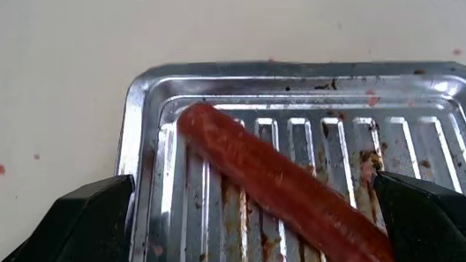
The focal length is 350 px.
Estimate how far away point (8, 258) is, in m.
0.063
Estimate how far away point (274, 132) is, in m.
0.132
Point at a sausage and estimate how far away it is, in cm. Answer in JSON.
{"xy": [321, 217], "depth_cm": 10.7}
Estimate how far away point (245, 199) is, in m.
0.120
